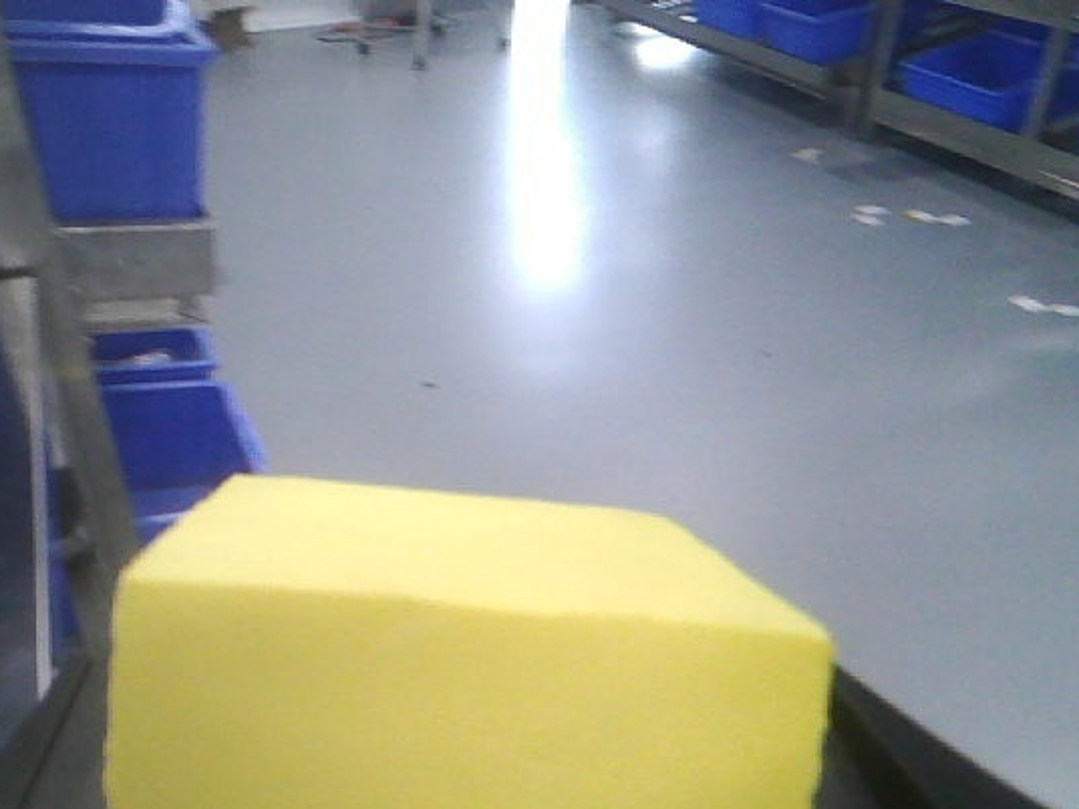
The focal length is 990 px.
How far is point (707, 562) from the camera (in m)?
0.094
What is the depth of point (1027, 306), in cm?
207.9
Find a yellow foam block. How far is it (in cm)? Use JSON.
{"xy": [464, 687], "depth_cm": 7.7}
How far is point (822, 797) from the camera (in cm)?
9.1
